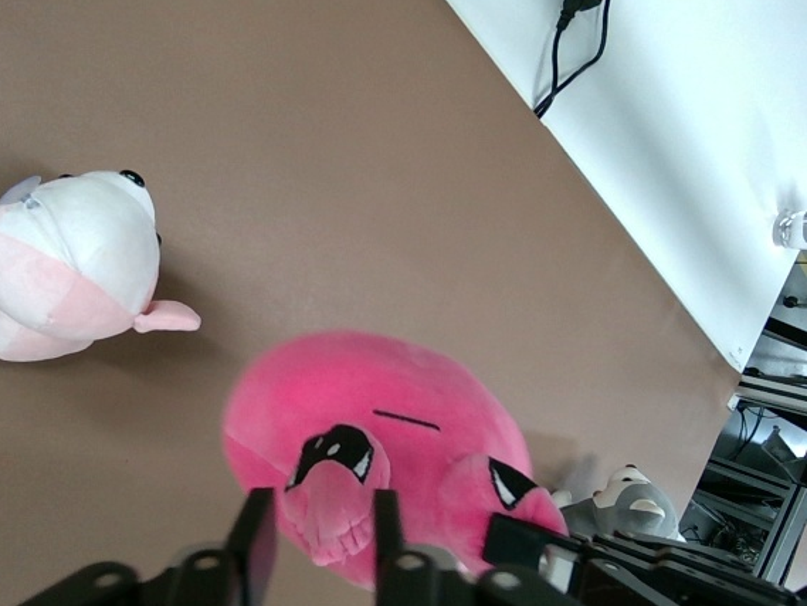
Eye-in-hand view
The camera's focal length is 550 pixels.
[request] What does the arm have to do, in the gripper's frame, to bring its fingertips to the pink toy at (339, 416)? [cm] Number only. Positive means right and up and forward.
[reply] [+0.1, +1.1, +11.3]
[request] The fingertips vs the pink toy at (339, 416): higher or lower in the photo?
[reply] lower
